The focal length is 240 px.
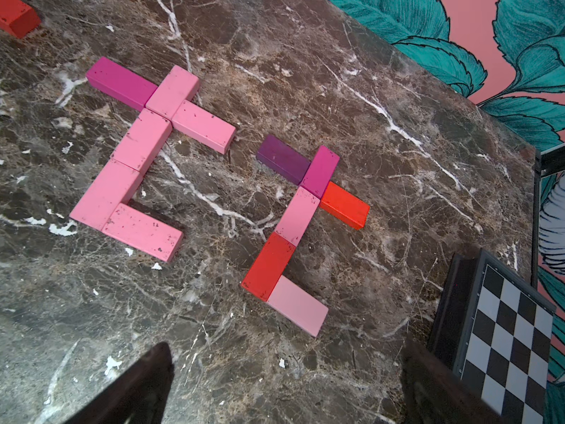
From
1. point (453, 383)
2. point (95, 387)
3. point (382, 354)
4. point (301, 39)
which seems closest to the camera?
point (453, 383)

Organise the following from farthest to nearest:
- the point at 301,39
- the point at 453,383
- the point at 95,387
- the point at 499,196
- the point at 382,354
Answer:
the point at 499,196 → the point at 301,39 → the point at 382,354 → the point at 95,387 → the point at 453,383

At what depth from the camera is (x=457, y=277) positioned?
30.7 centimetres

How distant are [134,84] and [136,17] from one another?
0.336 ft

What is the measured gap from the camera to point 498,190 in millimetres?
386

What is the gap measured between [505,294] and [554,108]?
0.36 m

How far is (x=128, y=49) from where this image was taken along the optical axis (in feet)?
0.92

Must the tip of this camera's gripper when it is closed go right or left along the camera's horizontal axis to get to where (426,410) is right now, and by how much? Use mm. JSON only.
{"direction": "right", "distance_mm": 46}

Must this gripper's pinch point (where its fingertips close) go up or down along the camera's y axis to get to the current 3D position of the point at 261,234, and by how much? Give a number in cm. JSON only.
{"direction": "up", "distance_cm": 2.9}

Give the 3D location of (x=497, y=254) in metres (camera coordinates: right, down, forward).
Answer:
(0.321, 0.059, 0.349)

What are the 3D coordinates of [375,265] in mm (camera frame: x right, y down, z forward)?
(115, 62, 290)

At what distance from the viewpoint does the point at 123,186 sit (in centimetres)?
22.6

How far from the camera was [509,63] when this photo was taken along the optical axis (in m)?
0.39

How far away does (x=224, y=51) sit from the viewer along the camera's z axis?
12.34 inches

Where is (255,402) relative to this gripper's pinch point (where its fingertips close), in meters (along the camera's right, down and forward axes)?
(-0.027, 0.113, 0.125)

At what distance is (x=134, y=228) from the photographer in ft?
0.72

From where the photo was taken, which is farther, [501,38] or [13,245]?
[501,38]

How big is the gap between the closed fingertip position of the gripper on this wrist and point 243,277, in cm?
15.8

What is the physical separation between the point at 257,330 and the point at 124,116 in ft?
0.82

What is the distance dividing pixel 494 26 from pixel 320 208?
0.39m

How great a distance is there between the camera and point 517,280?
0.973ft

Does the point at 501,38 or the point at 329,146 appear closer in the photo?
the point at 329,146

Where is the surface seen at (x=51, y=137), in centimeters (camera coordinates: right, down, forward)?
(-22.2, -6.7, 23.4)

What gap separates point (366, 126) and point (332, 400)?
0.32 m

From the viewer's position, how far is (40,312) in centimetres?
19.7

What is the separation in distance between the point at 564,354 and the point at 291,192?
0.47 metres

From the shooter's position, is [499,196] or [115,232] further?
[499,196]
